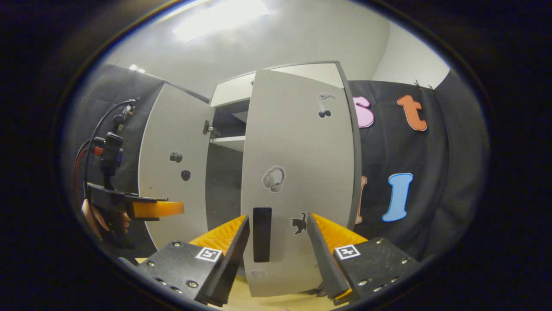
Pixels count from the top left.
**Let me know the depth of the spot at pixel (381, 218). (Unit: centimeters)**
Somewhere near 52.5 cm.

**In terms of depth, which comes first from the camera: the spot at pixel (168, 138) or the spot at pixel (218, 186)?**
The closer one is the spot at pixel (168, 138).

**Need to know how much deeper the spot at pixel (227, 111) is than the spot at pixel (164, 155). (Unit: centimeters)**
Roughly 22.8 cm farther from the camera.

**Report the depth value at the spot at pixel (221, 202). (Unit: centimeters)**
Maybe 56.3 cm.

